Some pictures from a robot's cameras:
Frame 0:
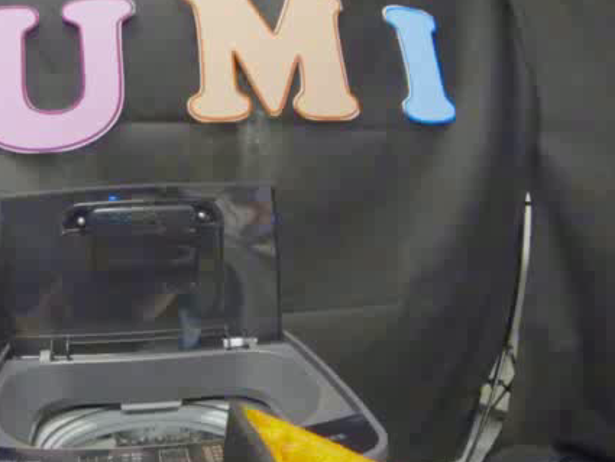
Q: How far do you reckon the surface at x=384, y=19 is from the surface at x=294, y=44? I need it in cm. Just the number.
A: 24.9
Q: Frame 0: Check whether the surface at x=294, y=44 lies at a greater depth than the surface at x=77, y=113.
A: Yes
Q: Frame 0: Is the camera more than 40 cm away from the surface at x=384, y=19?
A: Yes
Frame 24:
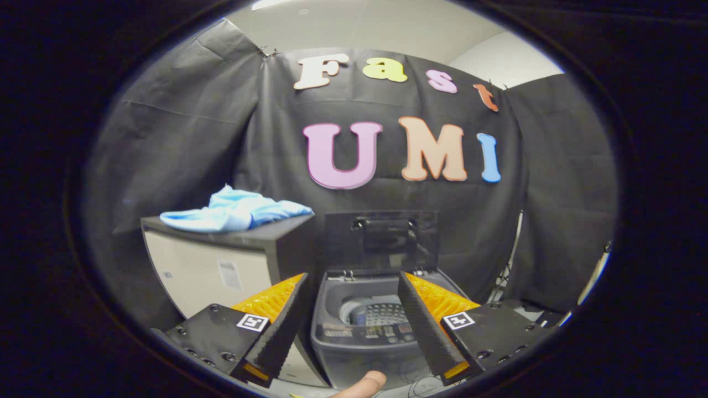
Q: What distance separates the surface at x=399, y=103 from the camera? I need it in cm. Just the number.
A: 68.2
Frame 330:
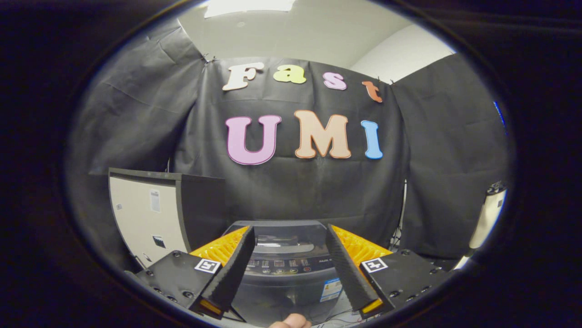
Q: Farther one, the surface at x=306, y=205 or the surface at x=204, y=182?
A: surface at x=306, y=205
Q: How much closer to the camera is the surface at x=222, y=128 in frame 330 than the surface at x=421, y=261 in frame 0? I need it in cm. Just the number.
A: 25.8
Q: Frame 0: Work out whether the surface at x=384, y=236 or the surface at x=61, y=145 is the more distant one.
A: surface at x=384, y=236
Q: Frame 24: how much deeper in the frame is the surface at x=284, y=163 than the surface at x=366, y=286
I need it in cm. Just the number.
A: 22.5
